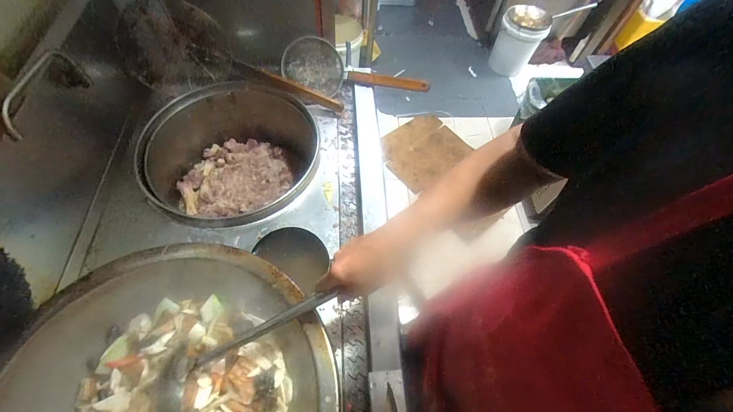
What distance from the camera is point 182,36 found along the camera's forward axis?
3.267ft

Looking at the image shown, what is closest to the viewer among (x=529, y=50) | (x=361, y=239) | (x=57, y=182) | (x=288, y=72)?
(x=361, y=239)

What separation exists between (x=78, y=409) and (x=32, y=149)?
55.0 centimetres

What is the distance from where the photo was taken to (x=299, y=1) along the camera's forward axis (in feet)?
3.122

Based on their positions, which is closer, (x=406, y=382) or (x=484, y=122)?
(x=406, y=382)

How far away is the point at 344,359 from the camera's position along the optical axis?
2.381 feet

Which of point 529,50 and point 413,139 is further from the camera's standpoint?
point 529,50

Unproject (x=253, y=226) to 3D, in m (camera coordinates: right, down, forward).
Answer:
(-0.296, 0.053, 0.863)

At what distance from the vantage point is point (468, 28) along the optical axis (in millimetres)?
2471

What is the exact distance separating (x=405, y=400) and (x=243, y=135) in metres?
0.999

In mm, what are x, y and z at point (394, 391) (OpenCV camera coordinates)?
(56, 369, 656)

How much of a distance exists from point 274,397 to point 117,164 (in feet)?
2.482

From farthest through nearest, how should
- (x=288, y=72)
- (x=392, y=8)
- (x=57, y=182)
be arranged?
(x=392, y=8)
(x=288, y=72)
(x=57, y=182)

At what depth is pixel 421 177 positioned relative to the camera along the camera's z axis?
1809mm

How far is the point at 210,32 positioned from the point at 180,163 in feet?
1.444

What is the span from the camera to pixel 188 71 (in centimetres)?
105.1

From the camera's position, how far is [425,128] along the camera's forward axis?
1.938m

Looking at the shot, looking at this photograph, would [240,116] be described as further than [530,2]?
No

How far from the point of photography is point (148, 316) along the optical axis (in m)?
0.611

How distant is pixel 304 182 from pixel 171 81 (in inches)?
22.33

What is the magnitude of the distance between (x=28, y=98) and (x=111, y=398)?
63.6cm

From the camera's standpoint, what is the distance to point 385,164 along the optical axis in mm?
1794

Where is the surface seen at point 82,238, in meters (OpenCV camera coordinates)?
(-0.692, 0.080, 0.807)
